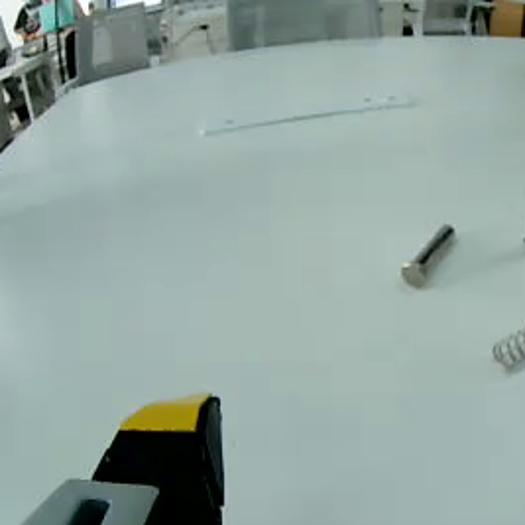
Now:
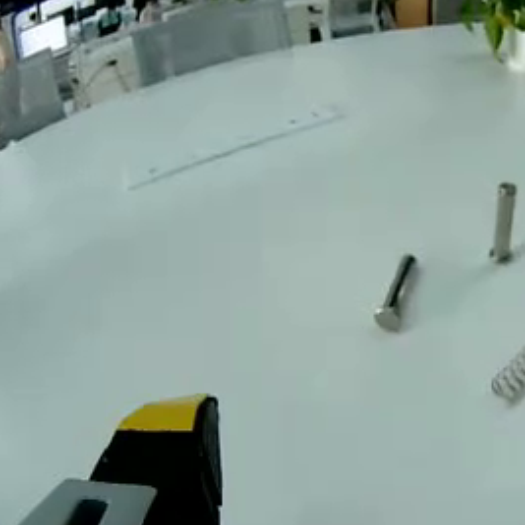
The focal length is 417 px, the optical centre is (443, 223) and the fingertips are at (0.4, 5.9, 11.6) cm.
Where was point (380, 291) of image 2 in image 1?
[413, 251]
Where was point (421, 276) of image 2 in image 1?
[455, 246]
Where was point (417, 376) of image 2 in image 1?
[429, 329]
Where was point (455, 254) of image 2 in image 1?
[492, 233]
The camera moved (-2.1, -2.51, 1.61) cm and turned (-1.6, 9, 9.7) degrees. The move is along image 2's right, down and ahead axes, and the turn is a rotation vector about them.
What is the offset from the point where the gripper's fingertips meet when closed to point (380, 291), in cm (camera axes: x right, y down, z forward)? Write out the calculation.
Match in image 1: (413, 251)
Lens distortion: small
Corrected for the turn = (413, 251) rotated by (1.6, -9, -9.7) degrees = (351, 250)
Disparity in y = 250 - 291 = -41 px
Pixels from centre = 250 - 223 = 27 px
Depth = (focal length · move down - pixels from centre · move ahead) / disparity = (417 · (-2.51) - 27 · 1.61) / (-41) = (-1046.67 - 43.47) / (-41) = -1090.14 / (-41) = 26.6 cm
Right of the camera = (x - centre x) · depth / focal length = (380 - 443) · 26.6 / 417 = -4.0 cm
Down from the camera = (y - centre y) · depth / focal length = (291 - 223) · 26.6 / 417 = 4.3 cm
From the fingertips = (right, down, depth) - fingertips = (-4.0, 4.3, 26.6) - (0.4, 5.9, 11.6) = (-4.4, -1.6, 15.0) cm
If I closed now, would that point be between the fingertips? no
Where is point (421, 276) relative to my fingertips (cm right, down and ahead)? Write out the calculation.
Match in image 1: (455, 246)
Lens distortion: small
Corrected for the turn = (455, 246) rotated by (1.6, -9, -9.7) degrees = (392, 238)
Disparity in y = 238 - 276 = -38 px
Pixels from centre = 238 - 223 = 15 px
Depth = (focal length · move down - pixels from centre · move ahead) / disparity = (417 · (-2.51) - 15 · 1.61) / (-38) = (-1046.67 - 24.15) / (-38) = -1070.82 / (-38) = 28.2 cm
Right of the camera = (x - centre x) · depth / focal length = (421 - 443) · 28.2 / 417 = -1.5 cm
Down from the camera = (y - centre y) · depth / focal length = (276 - 223) · 28.2 / 417 = 3.6 cm
From the fingertips = (right, down, depth) - fingertips = (-1.5, 3.6, 28.2) - (0.4, 5.9, 11.6) = (-1.9, -2.3, 16.6) cm
If I closed now, would that point be between the fingertips? no
